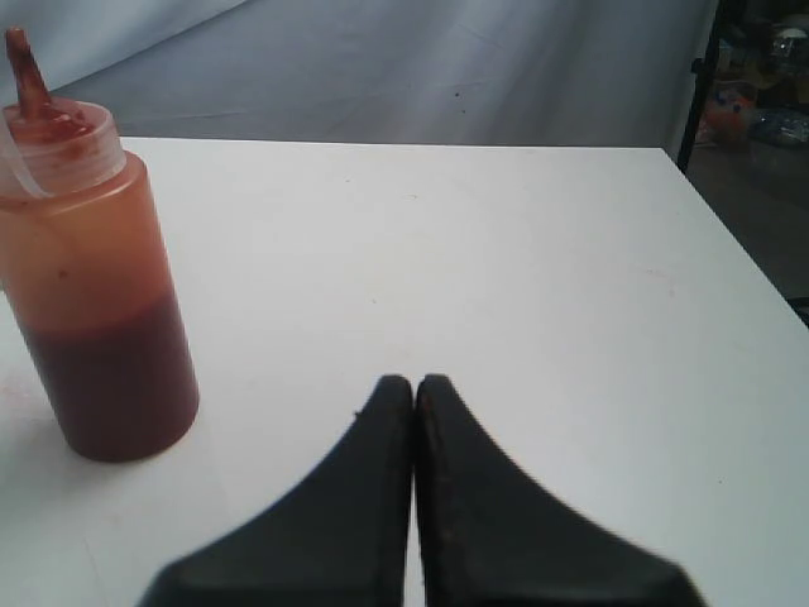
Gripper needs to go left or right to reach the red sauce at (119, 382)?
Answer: left
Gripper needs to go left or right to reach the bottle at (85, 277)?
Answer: left
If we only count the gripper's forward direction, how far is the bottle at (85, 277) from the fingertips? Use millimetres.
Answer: ~154 millimetres
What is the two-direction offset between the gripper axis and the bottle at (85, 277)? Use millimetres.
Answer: left: 137 millimetres and down: 21 millimetres
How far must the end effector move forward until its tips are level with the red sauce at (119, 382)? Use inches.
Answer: ~6.9 inches
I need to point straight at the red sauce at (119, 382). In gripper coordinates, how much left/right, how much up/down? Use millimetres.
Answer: left: 142 millimetres and down: 84 millimetres
